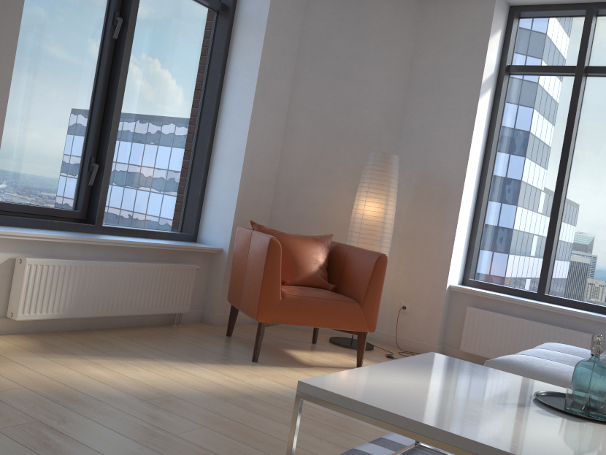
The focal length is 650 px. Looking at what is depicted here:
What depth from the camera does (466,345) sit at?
16.8 feet

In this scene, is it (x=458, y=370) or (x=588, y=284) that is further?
(x=588, y=284)

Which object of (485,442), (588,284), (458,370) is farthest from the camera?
(588,284)

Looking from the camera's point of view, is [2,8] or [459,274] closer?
[2,8]

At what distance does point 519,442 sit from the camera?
1.76m

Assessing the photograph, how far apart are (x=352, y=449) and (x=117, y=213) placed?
2659 mm

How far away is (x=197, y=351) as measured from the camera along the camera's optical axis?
13.4 ft

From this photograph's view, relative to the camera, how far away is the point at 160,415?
281 cm

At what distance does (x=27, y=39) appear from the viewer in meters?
3.90

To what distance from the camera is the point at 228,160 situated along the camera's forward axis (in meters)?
5.08

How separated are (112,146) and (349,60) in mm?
2164

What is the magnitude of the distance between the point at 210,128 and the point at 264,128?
428 millimetres

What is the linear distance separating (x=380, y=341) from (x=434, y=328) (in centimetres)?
50

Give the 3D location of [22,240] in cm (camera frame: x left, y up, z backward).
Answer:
(161, -8, -373)

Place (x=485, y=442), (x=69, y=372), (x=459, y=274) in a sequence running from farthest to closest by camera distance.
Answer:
(x=459, y=274)
(x=69, y=372)
(x=485, y=442)

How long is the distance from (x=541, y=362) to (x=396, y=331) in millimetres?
2279

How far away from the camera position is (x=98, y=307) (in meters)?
4.12

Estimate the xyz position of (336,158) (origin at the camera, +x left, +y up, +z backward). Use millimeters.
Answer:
(-281, 586, -5462)

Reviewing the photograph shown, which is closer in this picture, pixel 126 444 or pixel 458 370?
pixel 126 444

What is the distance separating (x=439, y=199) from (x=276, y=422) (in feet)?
9.43

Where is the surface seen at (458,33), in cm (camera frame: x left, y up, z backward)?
(-128, 160, -533)

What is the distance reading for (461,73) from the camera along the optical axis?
17.3 ft

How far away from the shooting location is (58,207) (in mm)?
4254
